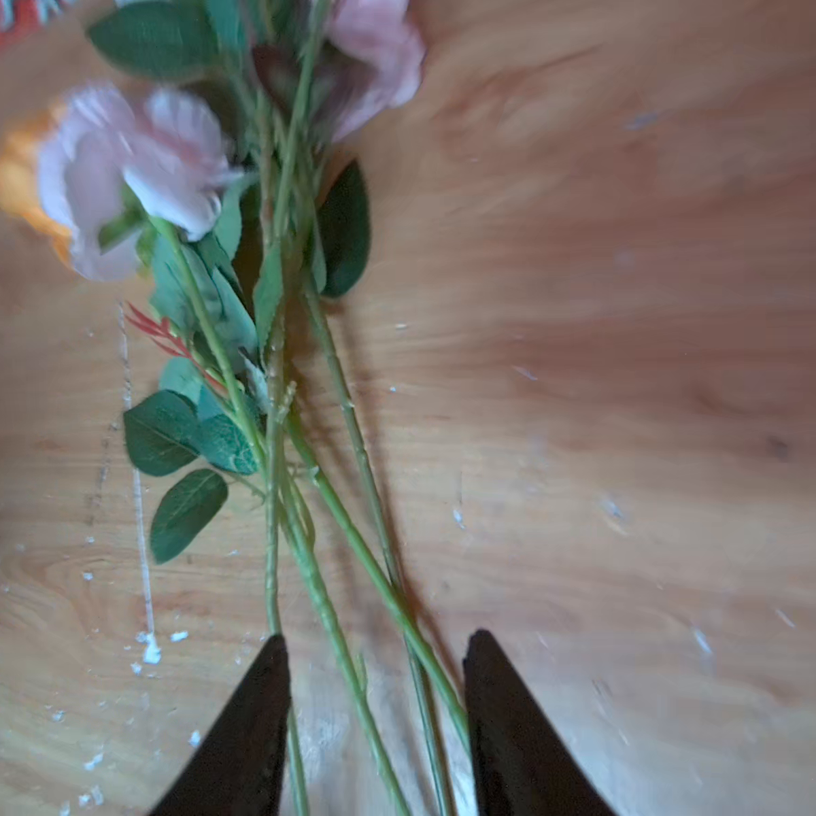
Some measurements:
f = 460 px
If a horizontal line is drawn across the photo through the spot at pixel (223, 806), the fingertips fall above it.
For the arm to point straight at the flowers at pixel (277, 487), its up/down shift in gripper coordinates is 0.8 inches down.
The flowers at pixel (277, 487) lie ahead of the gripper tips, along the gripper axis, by 3.2 inches.
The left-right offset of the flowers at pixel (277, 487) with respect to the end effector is 1.5 inches left.
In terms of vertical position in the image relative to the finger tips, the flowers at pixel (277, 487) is further up.
